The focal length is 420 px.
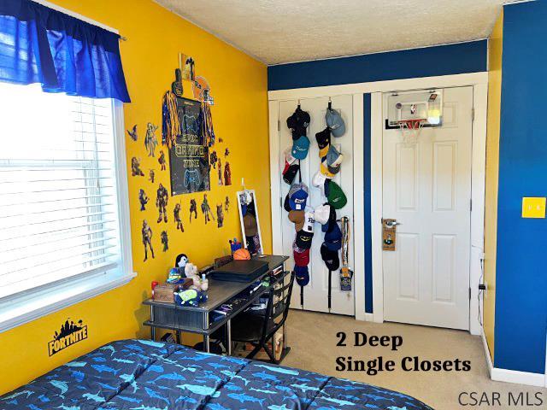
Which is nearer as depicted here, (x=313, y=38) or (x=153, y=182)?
(x=153, y=182)

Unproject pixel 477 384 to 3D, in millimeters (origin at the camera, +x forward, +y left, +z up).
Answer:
(2857, -1390, -1227)

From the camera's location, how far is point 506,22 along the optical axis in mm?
2729

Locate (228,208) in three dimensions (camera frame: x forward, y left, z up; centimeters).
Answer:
(349, 37, -3)

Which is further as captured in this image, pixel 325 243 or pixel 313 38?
pixel 325 243

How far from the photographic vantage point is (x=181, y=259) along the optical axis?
2.66 metres

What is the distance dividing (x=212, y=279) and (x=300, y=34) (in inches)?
77.6

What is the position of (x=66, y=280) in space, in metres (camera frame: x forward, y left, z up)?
(2.01, 0.99, -0.36)

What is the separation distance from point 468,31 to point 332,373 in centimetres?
283

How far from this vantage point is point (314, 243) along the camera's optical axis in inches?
166

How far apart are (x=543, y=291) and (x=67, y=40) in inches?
123

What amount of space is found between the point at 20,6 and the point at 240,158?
2182 mm

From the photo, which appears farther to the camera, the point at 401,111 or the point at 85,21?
the point at 401,111

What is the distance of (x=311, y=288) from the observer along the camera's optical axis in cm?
429

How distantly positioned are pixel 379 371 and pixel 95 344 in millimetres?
1992

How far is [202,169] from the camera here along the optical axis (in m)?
3.08

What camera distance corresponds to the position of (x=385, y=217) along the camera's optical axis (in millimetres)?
3953

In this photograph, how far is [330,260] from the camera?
13.5ft

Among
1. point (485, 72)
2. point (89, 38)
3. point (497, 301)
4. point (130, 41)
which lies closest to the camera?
point (89, 38)

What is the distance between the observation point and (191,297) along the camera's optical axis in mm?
2268

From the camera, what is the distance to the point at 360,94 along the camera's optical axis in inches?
154

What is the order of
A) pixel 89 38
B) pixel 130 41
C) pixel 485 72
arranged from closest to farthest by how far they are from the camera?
pixel 89 38 < pixel 130 41 < pixel 485 72

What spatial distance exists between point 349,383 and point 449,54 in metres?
3.03
